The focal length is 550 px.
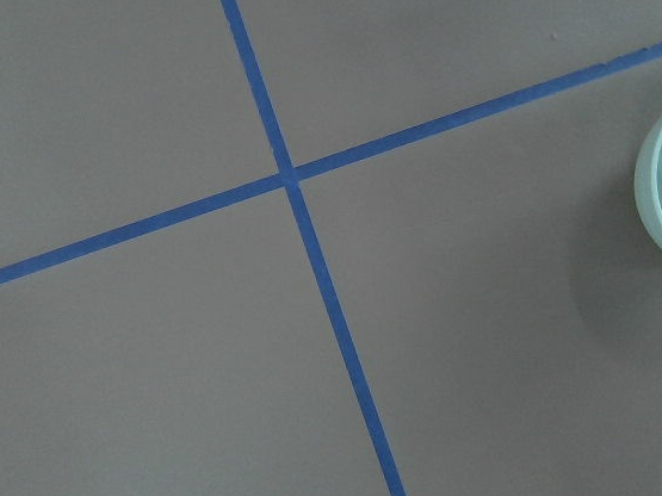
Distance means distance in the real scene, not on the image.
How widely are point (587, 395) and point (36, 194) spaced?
1.328 ft

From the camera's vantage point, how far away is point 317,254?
1.254 feet

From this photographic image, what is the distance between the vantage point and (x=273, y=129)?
0.38 m

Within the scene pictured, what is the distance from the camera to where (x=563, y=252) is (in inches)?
15.44

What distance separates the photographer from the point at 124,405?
0.37 metres

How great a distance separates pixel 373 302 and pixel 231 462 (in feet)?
0.48

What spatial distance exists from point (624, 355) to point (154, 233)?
0.34 metres

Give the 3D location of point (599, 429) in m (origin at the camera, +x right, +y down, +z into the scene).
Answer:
(0.189, 0.128, 0.394)

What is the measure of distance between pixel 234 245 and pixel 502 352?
201 mm

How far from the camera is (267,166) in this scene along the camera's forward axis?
380 mm

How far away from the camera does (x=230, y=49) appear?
379 millimetres

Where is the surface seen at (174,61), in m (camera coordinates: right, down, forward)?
(-0.107, -0.127, 0.377)

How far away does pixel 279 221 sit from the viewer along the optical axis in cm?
38.1

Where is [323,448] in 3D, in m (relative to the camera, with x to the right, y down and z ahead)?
(-0.005, 0.138, 0.382)

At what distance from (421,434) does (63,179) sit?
301mm

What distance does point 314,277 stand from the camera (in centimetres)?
38.2

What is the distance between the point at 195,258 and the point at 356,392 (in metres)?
0.14

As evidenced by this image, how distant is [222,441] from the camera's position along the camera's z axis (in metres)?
0.38
